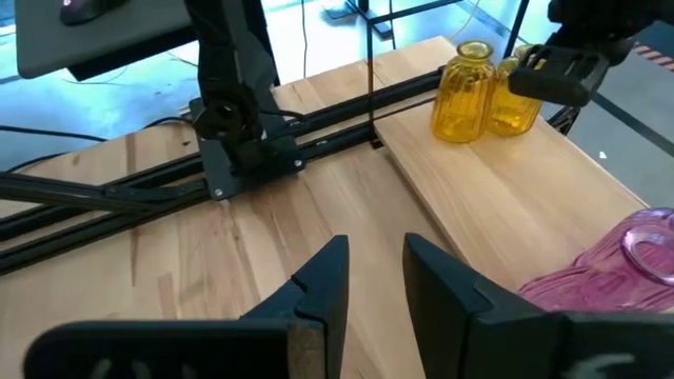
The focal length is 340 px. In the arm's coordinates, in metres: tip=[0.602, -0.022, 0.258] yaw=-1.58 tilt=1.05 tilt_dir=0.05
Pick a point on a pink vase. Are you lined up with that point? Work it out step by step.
Pink vase: pixel (618, 278)
Spot straight below the gripper: below the picture
Offset right in the picture: about 0.136 m
Offset up in the picture: about 0.027 m
Picture right, in the arm's axes = (cos(yaw), sin(yaw)) = (cos(-1.58), sin(-1.58)) = (-0.009, -1.000)
Picture up, in the arm's axes = (-sin(yaw), cos(yaw)) = (1.000, -0.009)
Move = offset right * picture right + offset up * picture up = 0.136 * (-0.009, -1.000) + 0.027 * (1.000, -0.009) = (0.026, -0.136) m
Target = tip + move = (0.602, -0.022) + (0.026, -0.136) = (0.628, -0.158) m
Distance to move = sqrt(0.026^2 + (-0.136)^2) = 0.138 m
Lined up (within 0.02 m)? 0.138 >= 0.02, so no
